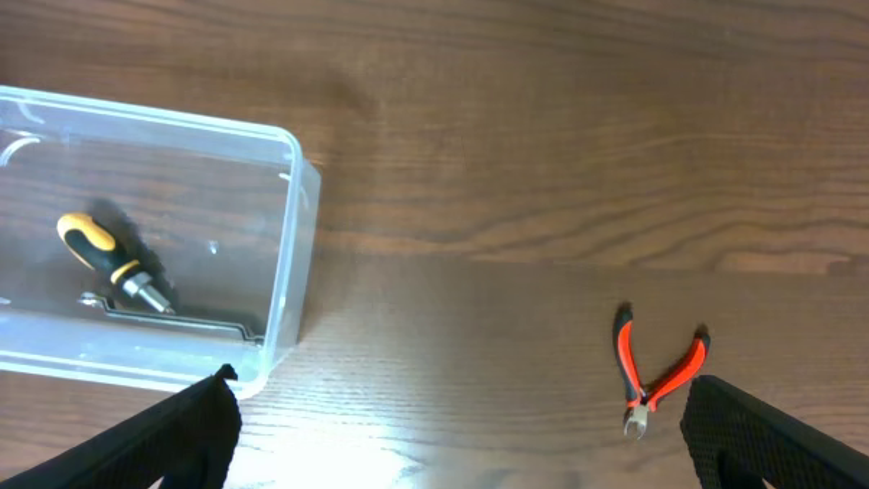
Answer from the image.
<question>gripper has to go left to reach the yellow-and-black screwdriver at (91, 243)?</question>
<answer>yes</answer>
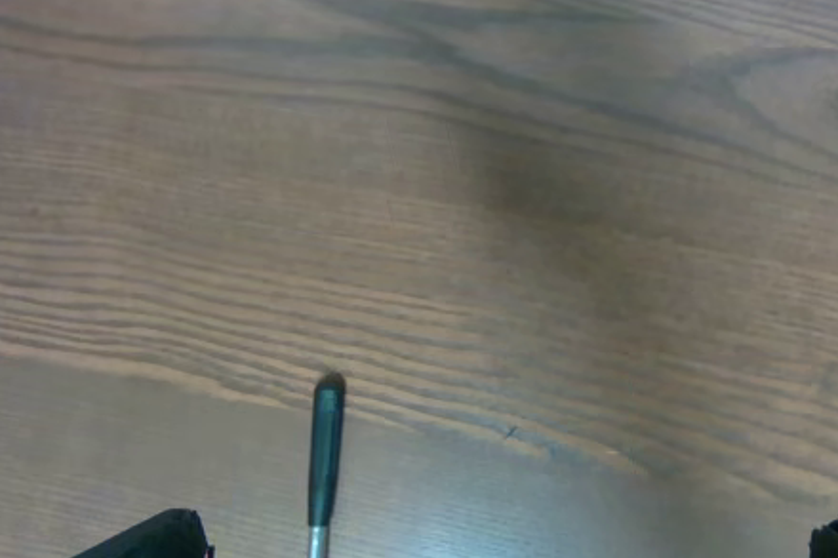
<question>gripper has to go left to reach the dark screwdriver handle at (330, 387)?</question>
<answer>yes</answer>
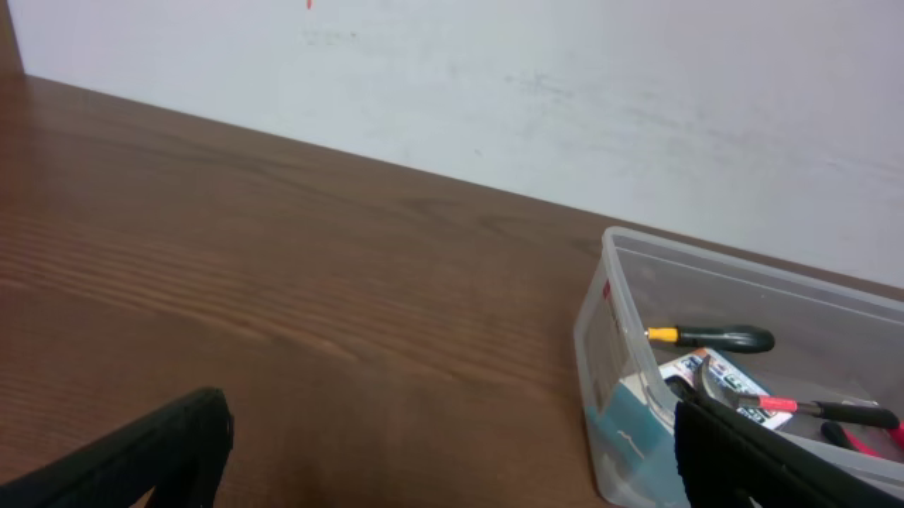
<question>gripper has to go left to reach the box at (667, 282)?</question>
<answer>no</answer>
